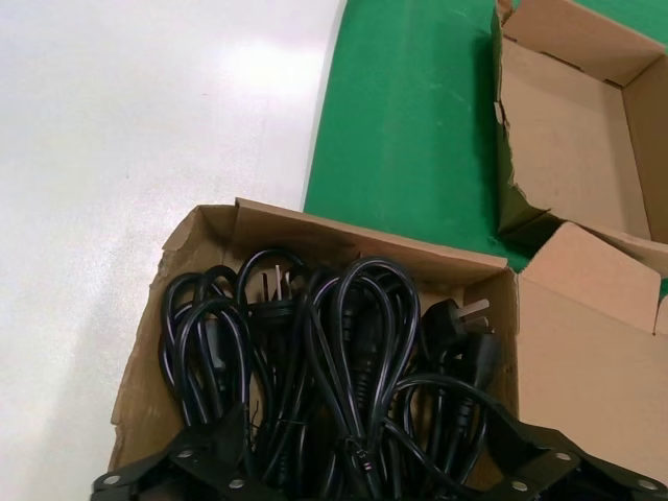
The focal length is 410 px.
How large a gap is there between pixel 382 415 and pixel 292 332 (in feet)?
0.212

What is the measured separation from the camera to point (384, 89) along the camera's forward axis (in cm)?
35.9

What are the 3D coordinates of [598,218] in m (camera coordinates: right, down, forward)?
(0.250, -0.033, 0.386)

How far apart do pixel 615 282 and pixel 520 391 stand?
13.8 centimetres

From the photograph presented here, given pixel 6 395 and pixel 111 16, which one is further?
pixel 111 16

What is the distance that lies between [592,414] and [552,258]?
0.357ft

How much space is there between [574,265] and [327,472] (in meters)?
0.221

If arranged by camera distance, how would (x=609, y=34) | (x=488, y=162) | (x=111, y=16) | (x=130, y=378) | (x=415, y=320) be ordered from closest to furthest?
1. (x=130, y=378)
2. (x=415, y=320)
3. (x=111, y=16)
4. (x=488, y=162)
5. (x=609, y=34)

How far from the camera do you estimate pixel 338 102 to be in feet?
1.111

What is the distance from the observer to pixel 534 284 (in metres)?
0.276

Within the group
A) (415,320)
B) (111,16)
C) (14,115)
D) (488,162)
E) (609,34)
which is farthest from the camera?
(609,34)

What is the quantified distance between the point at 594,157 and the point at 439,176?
0.192m

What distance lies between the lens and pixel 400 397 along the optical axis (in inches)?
9.89

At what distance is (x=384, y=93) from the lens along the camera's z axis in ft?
1.171

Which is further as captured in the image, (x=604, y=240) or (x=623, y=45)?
(x=623, y=45)

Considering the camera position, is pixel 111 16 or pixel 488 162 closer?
pixel 111 16

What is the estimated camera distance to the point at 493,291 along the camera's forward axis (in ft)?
0.904

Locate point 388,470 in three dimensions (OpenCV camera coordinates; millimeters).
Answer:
(28, 115, 214)

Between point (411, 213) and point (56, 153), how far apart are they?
250 mm

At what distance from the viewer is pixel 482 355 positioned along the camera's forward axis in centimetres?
24.2

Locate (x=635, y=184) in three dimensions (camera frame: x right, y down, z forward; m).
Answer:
(0.310, -0.071, 0.420)

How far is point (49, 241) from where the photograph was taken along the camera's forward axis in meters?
0.243

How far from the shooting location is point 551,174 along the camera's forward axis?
386 millimetres
